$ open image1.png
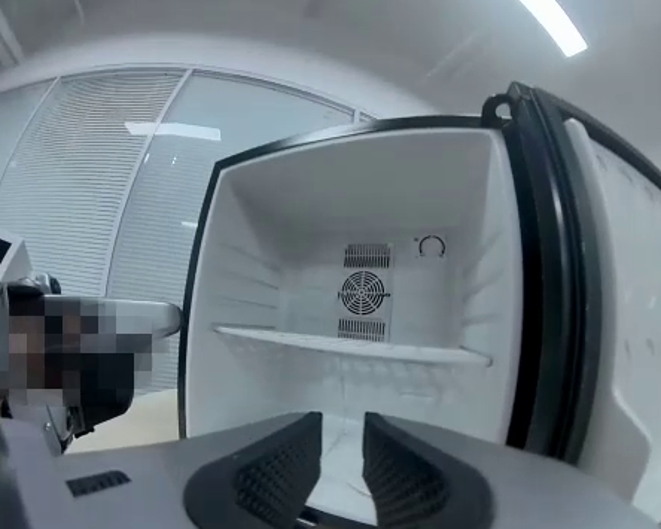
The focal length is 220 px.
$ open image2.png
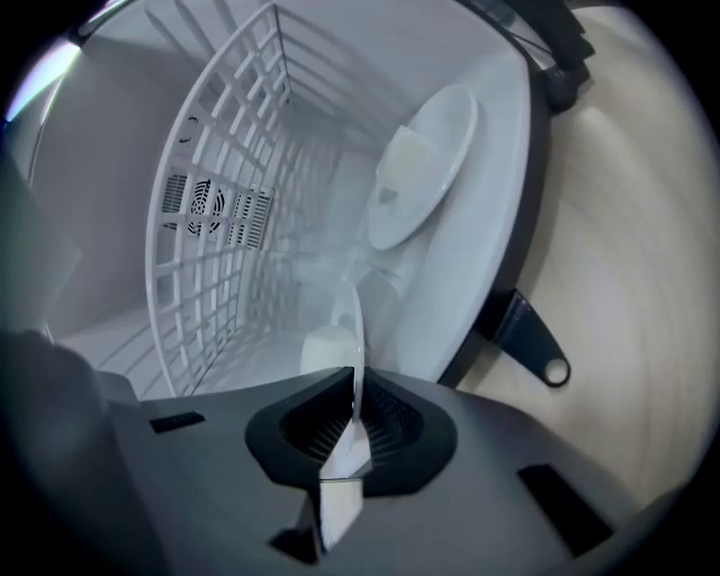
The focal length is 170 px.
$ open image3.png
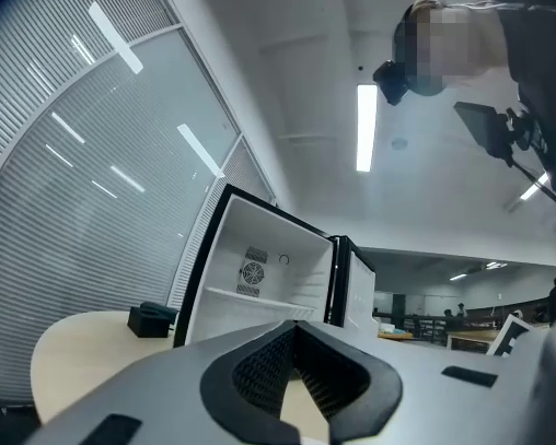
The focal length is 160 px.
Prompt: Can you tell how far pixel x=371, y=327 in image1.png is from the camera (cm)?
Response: ~39.3 centimeters

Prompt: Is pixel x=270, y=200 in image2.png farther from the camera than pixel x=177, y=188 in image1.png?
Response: no

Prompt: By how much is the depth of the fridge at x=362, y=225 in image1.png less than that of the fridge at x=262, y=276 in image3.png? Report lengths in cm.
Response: 18.1 centimeters

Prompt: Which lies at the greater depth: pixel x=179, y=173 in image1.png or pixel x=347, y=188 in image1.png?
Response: pixel x=179, y=173 in image1.png

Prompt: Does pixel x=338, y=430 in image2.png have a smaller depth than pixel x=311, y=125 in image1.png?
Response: yes

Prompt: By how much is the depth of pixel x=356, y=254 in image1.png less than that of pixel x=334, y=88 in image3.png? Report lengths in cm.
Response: 131.2 centimeters

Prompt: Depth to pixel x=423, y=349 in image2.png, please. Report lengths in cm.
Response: ~8.6 centimeters

